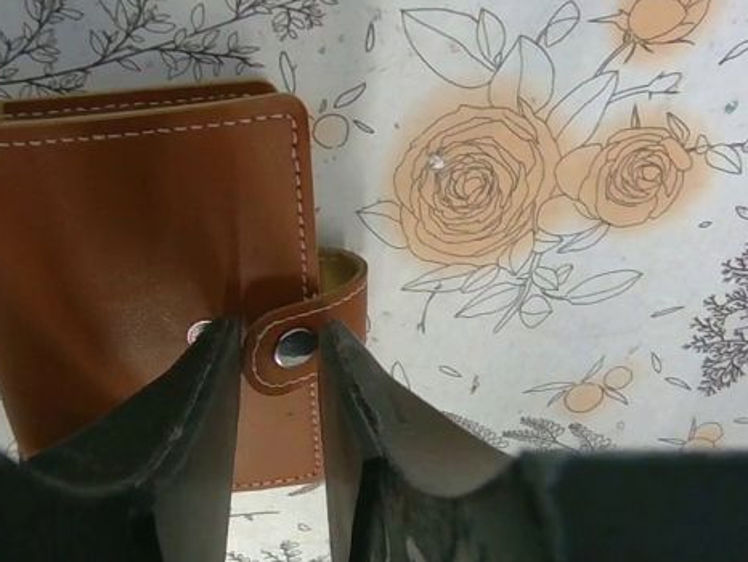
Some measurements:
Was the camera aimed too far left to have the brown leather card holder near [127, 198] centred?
No.
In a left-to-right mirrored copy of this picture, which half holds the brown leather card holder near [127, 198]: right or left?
Right.
